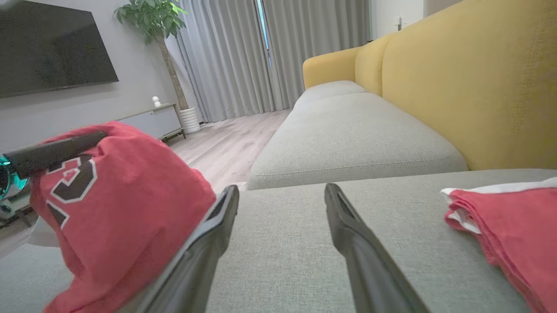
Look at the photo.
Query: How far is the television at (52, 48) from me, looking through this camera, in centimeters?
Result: ~173.4 cm
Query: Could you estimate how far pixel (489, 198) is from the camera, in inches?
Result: ~7.8 in
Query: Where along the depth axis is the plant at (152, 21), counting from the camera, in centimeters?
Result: ~272.2 cm
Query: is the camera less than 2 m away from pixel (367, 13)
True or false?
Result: false
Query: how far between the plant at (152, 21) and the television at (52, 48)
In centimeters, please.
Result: ~137.1 cm
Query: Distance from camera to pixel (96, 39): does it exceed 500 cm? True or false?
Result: false
